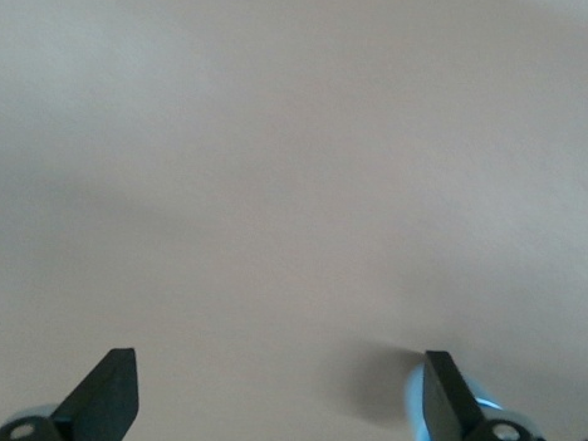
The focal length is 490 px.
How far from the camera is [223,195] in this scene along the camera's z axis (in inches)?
17.97

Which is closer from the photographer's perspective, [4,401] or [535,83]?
[535,83]

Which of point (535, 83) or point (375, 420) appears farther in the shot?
point (375, 420)

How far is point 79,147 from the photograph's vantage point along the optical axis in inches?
17.91

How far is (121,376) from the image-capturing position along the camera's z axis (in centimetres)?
14.2

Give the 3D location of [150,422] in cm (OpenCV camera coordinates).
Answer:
(-13.9, 19.5, 48.4)

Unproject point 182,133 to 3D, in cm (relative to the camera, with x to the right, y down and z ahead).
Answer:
(-10.2, -8.0, 45.1)

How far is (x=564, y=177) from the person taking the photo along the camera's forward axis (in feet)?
1.46

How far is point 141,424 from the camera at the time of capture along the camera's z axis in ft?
1.59

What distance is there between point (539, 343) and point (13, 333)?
1.657 feet

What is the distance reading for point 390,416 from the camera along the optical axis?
47.7 cm

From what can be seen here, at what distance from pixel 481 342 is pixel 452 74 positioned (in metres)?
0.26

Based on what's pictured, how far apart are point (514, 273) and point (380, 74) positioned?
226mm

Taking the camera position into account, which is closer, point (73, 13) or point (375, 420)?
point (73, 13)

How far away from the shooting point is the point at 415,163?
44.8cm

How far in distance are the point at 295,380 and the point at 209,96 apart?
28.1 cm

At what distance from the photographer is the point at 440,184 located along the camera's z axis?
0.45 meters
